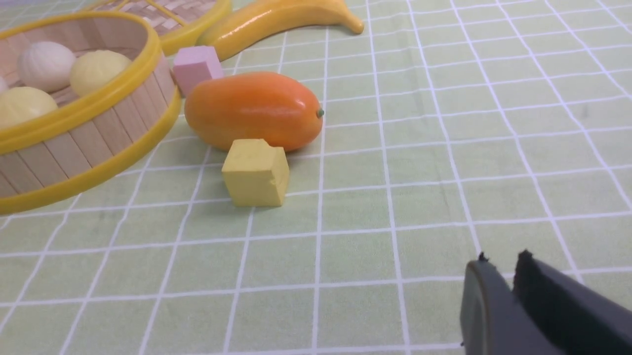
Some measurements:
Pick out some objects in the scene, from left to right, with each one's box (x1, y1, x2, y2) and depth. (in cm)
- round wooden basket: [0, 11, 182, 214]; 33.4 cm
- pale yellow ball: [0, 87, 58, 129]; 35.6 cm
- white ball: [17, 41, 76, 93]; 40.9 cm
- pale yellow ball: [70, 50, 131, 97]; 38.2 cm
- pink block: [173, 46, 224, 97]; 40.3 cm
- orange papaya: [185, 71, 324, 152]; 31.6 cm
- yellow block: [222, 139, 289, 207]; 29.4 cm

